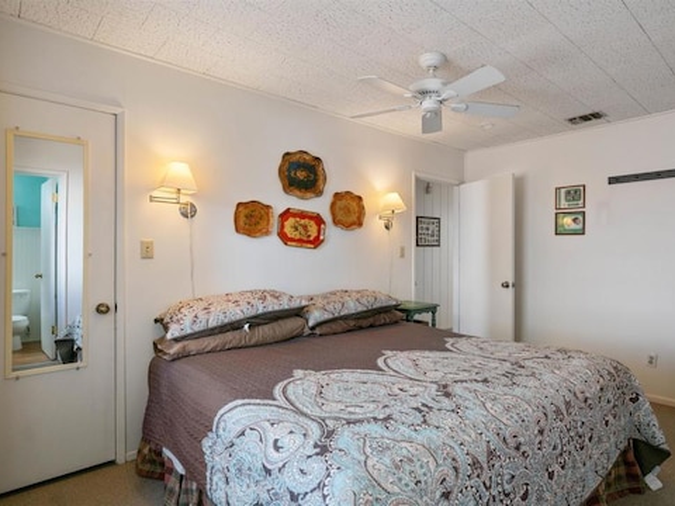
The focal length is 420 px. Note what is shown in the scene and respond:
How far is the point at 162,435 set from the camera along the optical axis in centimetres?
229

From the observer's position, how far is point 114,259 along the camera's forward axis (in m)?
2.68

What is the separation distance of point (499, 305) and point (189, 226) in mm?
3037

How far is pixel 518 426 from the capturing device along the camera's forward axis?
147cm

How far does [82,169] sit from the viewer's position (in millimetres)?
2602

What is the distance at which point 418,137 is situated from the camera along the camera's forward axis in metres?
4.28

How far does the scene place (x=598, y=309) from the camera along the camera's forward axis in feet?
12.3

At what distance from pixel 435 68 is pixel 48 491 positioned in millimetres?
3219

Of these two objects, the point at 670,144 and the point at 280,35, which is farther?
the point at 670,144

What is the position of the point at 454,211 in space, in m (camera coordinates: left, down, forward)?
(-1.38, -0.48, 4.83)

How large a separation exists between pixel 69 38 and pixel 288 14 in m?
1.29

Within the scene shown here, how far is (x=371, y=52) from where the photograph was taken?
8.27 feet

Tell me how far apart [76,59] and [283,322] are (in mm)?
1919

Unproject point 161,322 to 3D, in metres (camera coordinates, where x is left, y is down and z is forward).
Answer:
(1.08, 0.43, 2.76)

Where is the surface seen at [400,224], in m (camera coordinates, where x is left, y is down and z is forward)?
(-0.63, -0.29, 4.18)

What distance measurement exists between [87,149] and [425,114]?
198 centimetres

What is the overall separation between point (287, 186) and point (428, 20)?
1639mm

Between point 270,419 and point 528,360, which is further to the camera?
point 528,360

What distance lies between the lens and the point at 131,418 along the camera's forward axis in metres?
2.73

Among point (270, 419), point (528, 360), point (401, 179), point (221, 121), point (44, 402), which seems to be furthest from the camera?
point (401, 179)

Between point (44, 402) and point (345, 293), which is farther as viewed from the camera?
point (345, 293)

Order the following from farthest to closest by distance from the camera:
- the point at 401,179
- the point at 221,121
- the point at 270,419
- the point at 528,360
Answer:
1. the point at 401,179
2. the point at 221,121
3. the point at 528,360
4. the point at 270,419

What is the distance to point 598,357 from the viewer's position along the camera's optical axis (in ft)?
6.91
